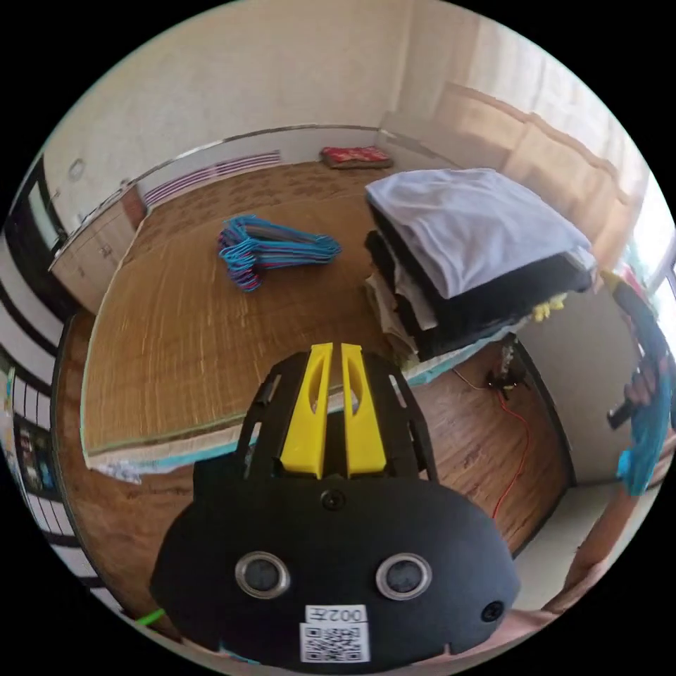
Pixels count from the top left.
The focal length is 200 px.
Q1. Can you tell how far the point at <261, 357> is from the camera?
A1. Roughly 0.537 meters.

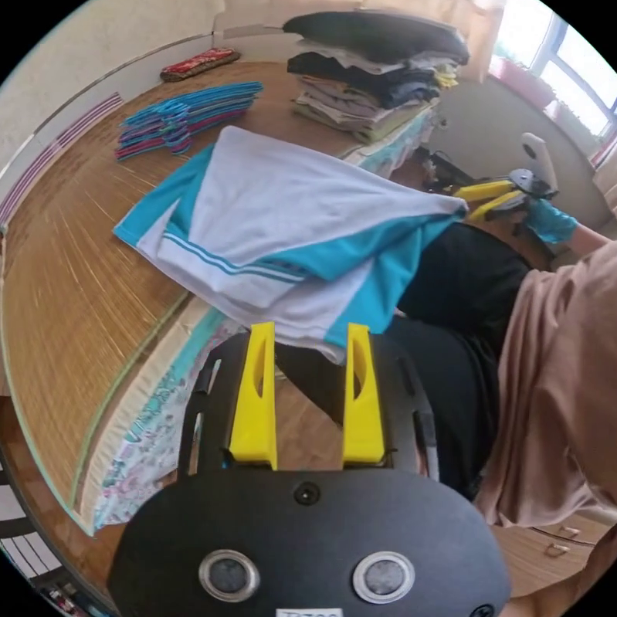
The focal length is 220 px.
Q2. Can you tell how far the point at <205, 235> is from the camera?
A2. Roughly 0.358 meters.

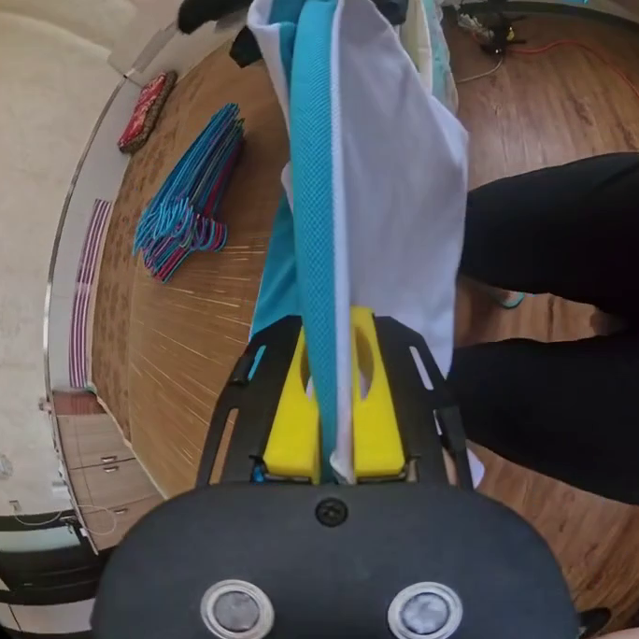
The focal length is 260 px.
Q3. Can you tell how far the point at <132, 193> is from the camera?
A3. Roughly 1.328 meters.

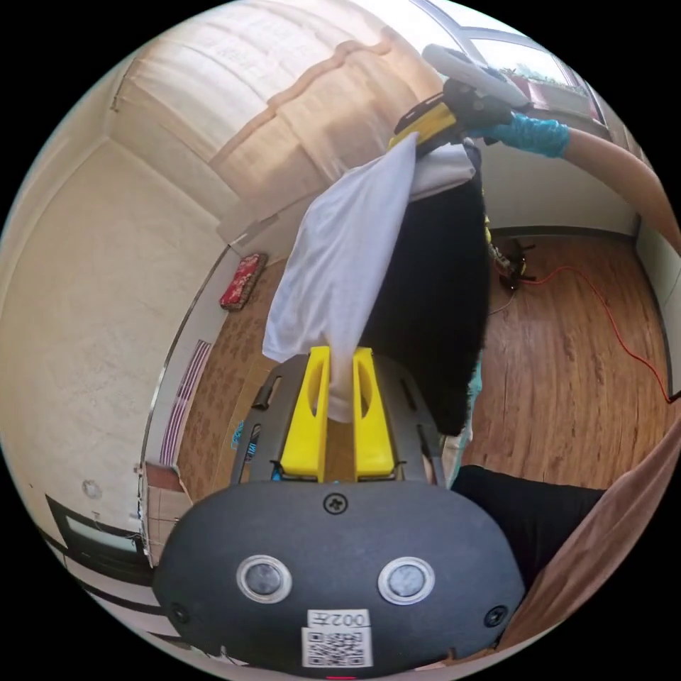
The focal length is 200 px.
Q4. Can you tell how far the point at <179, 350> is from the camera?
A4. Roughly 1.638 meters.

